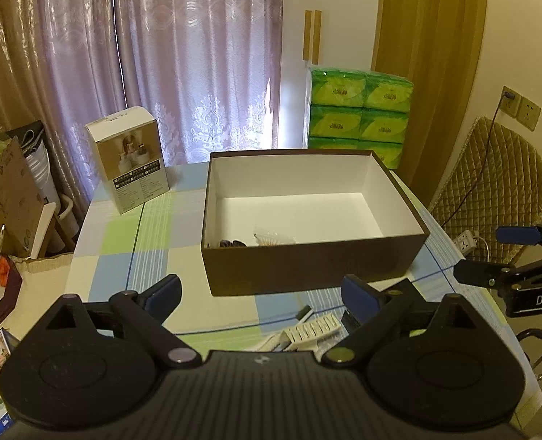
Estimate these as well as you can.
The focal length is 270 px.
distance camera pixel 415,242
(A) 37.3cm (B) 20.9cm
-> A
distance camera pixel 43,166
(A) 159.0cm (B) 62.8cm (C) 99.9cm
-> C
distance camera pixel 87,218
(A) 23.8cm (B) 50.5cm
-> B
distance camera pixel 330,339
(A) 53.6cm (B) 22.6cm (C) 14.7cm (D) 34.8cm
-> D
